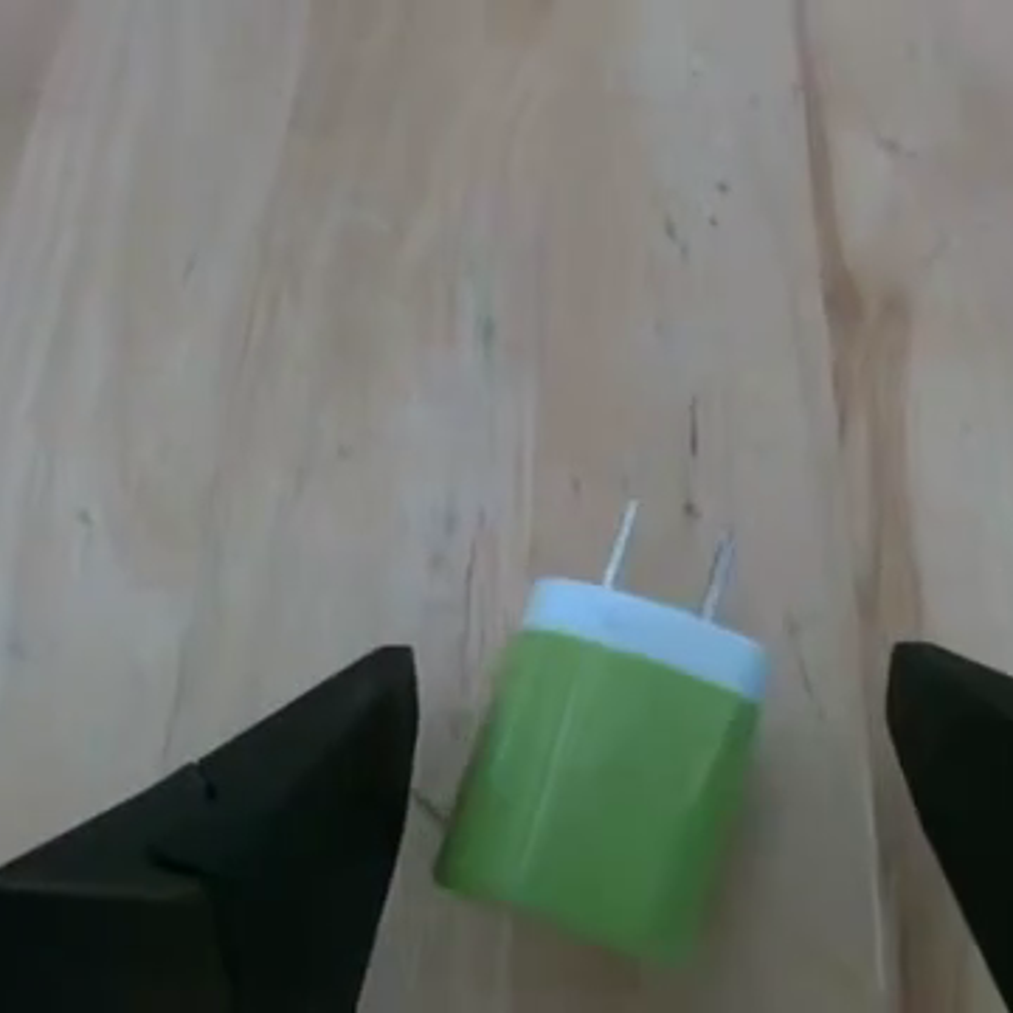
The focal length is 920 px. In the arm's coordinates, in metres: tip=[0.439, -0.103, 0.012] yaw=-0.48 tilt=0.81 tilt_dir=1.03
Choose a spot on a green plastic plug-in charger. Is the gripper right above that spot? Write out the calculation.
Green plastic plug-in charger: pixel (600, 766)
Where the gripper would land: (649, 675)
Gap right in the picture ≈ -0.006 m
Gap up in the picture ≈ -0.014 m
Picture right, in the arm's axes = (cos(yaw), sin(yaw)) = (cos(-0.48), sin(-0.48)) = (0.887, -0.462)
Picture up, in the arm's axes = (-sin(yaw), cos(yaw)) = (0.462, 0.887)
Move = gap right × picture right + gap up × picture up = -0.006 × (0.887, -0.462) + (-0.014) × (0.462, 0.887) = (-0.012, -0.010) m
Goal = tip + move = (0.439, -0.103) + (-0.012, -0.010) = (0.427, -0.113) m
Length of the move = √((-0.012)² + (-0.010)²) = 0.016 m
Lined up (within 0.02 m)? 0.016 < 0.02, so yes
